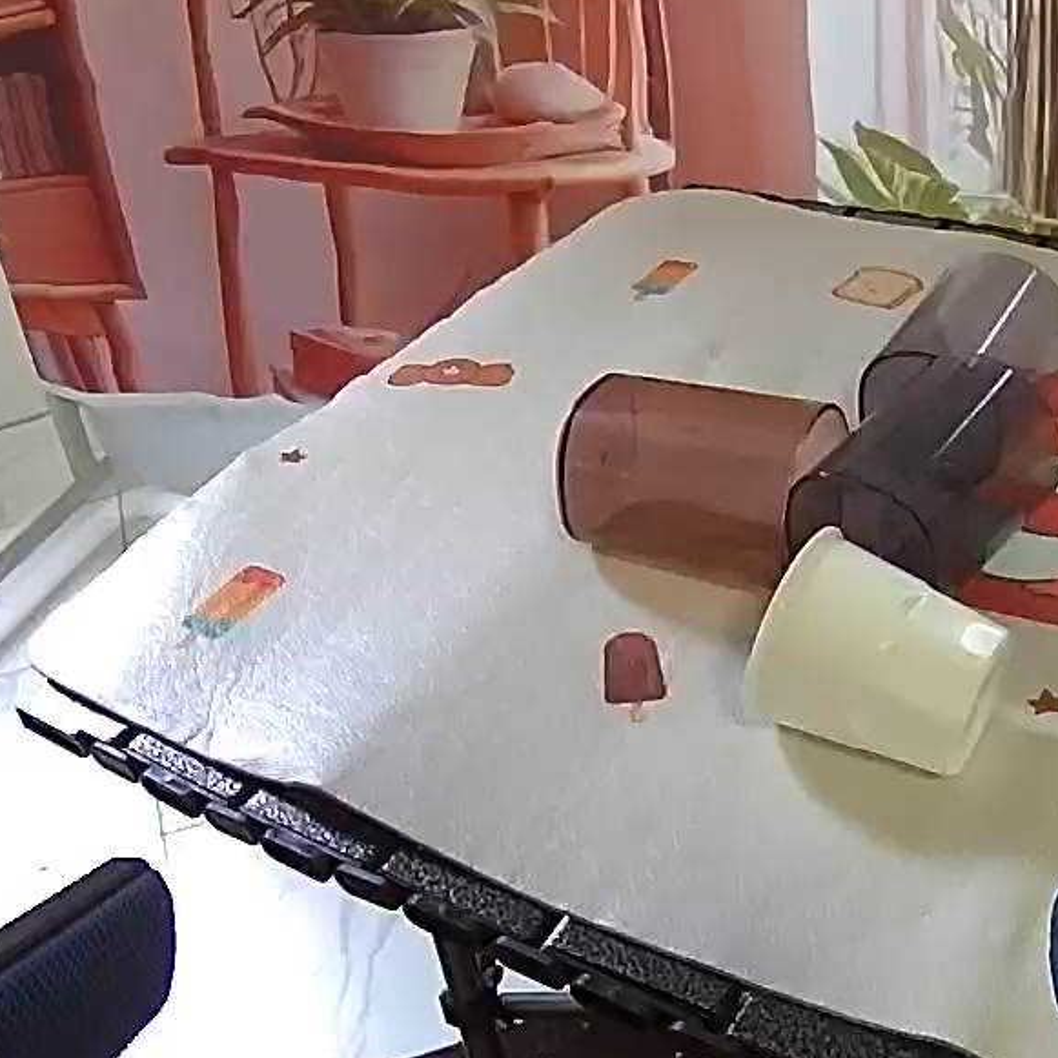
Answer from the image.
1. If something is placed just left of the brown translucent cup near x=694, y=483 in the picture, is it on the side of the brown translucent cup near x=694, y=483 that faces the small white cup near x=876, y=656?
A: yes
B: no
B
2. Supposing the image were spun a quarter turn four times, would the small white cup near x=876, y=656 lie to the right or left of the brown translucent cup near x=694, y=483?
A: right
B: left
A
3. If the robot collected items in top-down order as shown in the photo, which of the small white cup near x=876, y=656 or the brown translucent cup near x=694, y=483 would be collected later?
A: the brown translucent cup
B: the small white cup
B
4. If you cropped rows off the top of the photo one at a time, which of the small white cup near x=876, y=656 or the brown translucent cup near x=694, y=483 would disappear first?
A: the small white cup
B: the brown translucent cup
B
